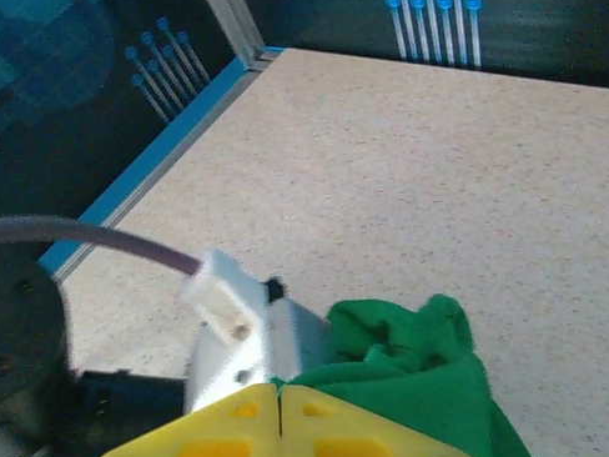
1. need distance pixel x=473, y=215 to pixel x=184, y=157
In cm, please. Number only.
43.9
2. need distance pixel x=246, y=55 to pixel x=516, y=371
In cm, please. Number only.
71.4
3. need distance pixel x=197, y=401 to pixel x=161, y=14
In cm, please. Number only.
73.8
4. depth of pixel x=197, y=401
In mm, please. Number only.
182
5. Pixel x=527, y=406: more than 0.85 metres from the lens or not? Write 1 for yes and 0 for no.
0
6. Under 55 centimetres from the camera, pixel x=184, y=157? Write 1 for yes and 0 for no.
0
